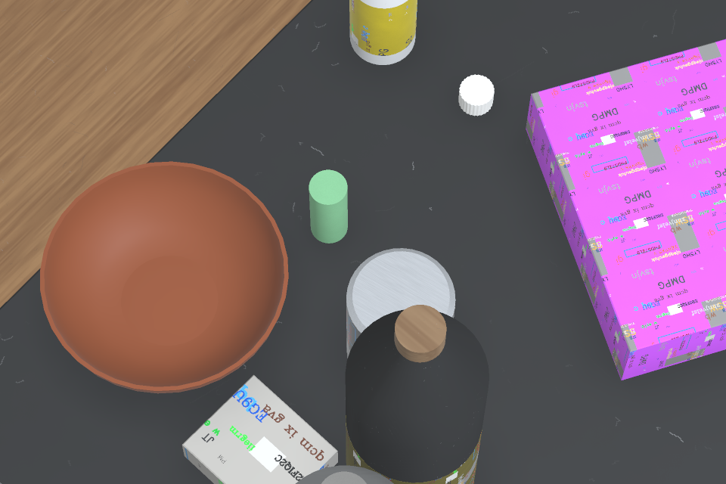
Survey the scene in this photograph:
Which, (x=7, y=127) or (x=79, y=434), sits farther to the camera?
(x=7, y=127)

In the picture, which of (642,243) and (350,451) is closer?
(350,451)

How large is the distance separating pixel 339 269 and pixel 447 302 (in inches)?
5.90

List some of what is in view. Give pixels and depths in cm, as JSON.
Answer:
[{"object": "bowl", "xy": [164, 277], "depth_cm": 168.8}, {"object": "box", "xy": [257, 441], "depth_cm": 161.4}]

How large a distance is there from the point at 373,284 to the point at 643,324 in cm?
19.5

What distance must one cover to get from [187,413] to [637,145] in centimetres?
37.5

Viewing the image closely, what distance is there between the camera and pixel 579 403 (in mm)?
1654

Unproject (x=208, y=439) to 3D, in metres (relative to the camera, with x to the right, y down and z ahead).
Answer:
(-0.108, 0.137, 1.614)

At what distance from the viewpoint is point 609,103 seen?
66.24 inches

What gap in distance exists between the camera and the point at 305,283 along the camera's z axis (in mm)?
1690

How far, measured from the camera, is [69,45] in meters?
2.712

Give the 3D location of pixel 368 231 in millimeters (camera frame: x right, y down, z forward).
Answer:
(4, -8, 1707)

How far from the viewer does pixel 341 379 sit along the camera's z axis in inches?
65.39

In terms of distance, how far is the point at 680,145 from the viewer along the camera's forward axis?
1669mm

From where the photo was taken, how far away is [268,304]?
1.654 m

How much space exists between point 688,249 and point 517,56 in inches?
8.83

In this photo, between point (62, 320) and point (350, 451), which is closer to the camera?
point (350, 451)

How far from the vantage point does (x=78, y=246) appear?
1673 millimetres
